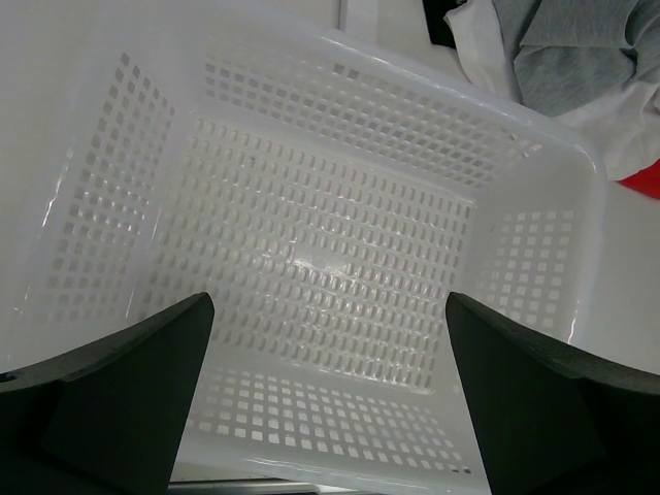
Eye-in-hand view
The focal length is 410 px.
(1) Estimate the distance between the fingertips and the white basket at pixel (414, 78). (Unit: mm) No need to be exact. Say it as you would aloud.
Solution: One hundred seventy-eight millimetres.
